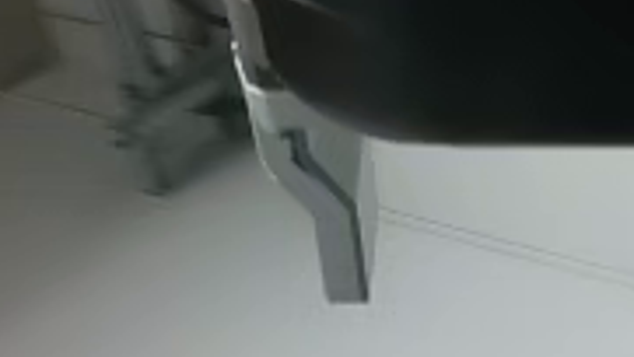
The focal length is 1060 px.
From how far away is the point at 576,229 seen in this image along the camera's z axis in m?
1.636

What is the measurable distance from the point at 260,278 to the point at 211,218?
0.794 feet

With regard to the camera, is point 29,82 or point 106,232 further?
point 29,82

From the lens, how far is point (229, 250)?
1.929m

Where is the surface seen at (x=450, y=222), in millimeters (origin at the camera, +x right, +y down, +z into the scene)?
(226, 75, 1810)

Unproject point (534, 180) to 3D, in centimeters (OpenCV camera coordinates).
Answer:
(33.8, 0.2, 164.3)

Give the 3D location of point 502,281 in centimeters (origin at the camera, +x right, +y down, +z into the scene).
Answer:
(29.8, 16.7, 169.6)

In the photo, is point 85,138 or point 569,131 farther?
point 85,138

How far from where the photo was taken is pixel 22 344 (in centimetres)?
180.5

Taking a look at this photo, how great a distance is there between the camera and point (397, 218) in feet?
6.199

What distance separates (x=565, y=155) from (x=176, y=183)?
88.8cm

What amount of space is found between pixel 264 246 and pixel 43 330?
1.260 feet

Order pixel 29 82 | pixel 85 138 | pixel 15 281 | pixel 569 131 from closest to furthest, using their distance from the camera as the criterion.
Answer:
pixel 569 131 < pixel 15 281 < pixel 85 138 < pixel 29 82

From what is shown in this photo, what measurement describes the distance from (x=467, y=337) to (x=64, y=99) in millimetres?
1354

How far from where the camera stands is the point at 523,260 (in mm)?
1736

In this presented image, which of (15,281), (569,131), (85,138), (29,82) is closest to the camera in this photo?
(569,131)

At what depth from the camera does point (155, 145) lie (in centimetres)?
214.7

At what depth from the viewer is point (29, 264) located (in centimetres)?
201.9

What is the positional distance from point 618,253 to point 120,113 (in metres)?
0.984

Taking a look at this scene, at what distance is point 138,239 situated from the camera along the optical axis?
2.021 metres

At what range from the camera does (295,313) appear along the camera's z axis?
68.21 inches

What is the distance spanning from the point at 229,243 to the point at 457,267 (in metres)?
0.434
